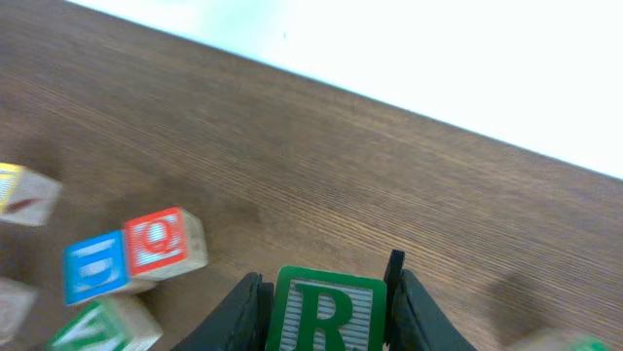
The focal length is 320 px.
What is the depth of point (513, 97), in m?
0.217
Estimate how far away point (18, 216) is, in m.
0.189
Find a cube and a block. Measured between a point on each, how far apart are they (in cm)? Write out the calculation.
Cube: pixel (93, 257), depth: about 16.3 cm
Block: pixel (165, 240), depth: about 16.5 cm
Gap in the image plane: about 3.8 cm
Depth gap = 16.5 - 16.3 = 0.2 cm
Distance = sqrt(gap in the image plane^2 + depth gap^2) = sqrt(3.8^2 + 0.2^2) = 3.8 cm
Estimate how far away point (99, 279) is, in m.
0.159
